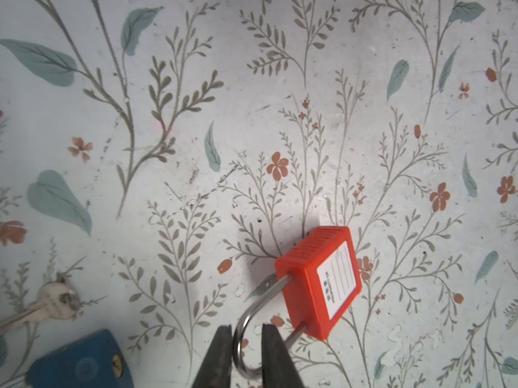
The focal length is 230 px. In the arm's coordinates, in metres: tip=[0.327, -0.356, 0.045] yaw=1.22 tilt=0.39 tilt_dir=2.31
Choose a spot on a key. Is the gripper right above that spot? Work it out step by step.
Key: at (57, 303)
Spot straight below the gripper: (230, 286)
Offset right in the image ≈ -0.088 m
Offset up in the image ≈ 0.002 m
Image right, in the arm's axes = (cos(yaw), sin(yaw)) = (cos(1.22), sin(1.22)) = (0.344, 0.939)
Image up, in the arm's axes = (-sin(yaw), cos(yaw)) = (-0.939, 0.344)
Move = offset right × image right + offset up × image up = -0.088 × (0.344, 0.939) + 0.002 × (-0.939, 0.344) = (-0.032, -0.082) m
New position = tip + move = (0.327, -0.356) + (-0.032, -0.082) = (0.295, -0.438) m
Distance to move = √((-0.032)² + (-0.082)²) = 0.088 m
Lined up (within 0.02 m)? 0.088 ≥ 0.02, so no
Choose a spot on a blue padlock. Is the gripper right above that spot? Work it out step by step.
Blue padlock: at (81, 382)
Spot straight below the gripper: (230, 286)
Offset right in the image ≈ -0.075 m
Offset up in the image ≈ -0.032 m
Image right, in the arm's axes = (cos(yaw), sin(yaw)) = (cos(1.22), sin(1.22)) = (0.344, 0.939)
Image up, in the arm's axes = (-sin(yaw), cos(yaw)) = (-0.939, 0.344)
Move = offset right × image right + offset up × image up = -0.075 × (0.344, 0.939) + (-0.032) × (-0.939, 0.344) = (0.004, -0.081) m
New position = tip + move = (0.327, -0.356) + (0.004, -0.081) = (0.331, -0.437) m
Distance to move = √(0.004² + (-0.081)²) = 0.081 m
Lined up (within 0.02 m)? 0.081 ≥ 0.02, so no
